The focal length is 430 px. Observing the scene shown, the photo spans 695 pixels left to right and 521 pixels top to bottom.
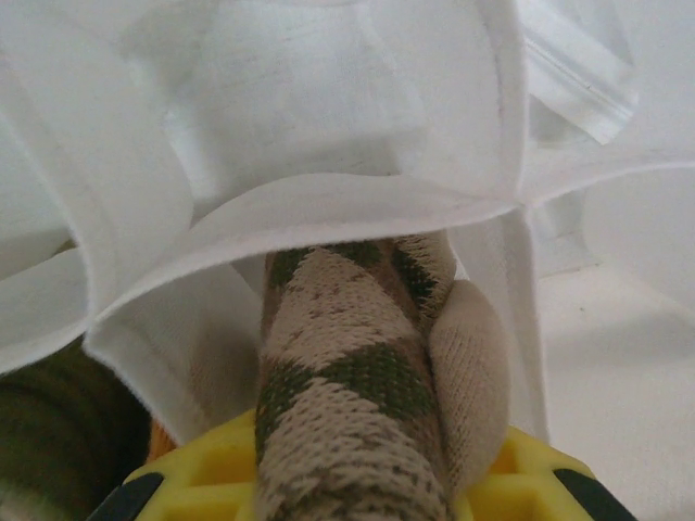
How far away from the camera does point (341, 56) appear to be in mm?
145

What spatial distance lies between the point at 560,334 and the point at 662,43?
0.381ft

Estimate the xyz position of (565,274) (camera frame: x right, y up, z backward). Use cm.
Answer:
(8.8, -0.6, -17.3)

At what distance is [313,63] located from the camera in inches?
5.70

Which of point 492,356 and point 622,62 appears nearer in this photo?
point 492,356

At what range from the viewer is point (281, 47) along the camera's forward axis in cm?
14.2

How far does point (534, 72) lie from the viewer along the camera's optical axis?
0.510 feet

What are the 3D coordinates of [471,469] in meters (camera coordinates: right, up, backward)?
(0.018, -0.030, -0.061)

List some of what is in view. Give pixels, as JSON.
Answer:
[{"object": "dark olive sock", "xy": [49, 434]}, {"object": "white fabric divider", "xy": [326, 212]}]

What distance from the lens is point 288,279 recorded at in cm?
7.6

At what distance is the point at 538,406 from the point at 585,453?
0.103 feet

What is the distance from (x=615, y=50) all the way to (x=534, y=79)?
0.03 m

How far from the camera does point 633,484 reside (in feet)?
0.32

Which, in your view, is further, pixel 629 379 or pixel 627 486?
pixel 629 379

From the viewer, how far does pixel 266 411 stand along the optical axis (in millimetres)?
63

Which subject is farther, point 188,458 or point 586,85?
point 586,85

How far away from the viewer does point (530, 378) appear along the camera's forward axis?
8.9cm

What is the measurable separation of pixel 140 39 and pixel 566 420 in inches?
6.79
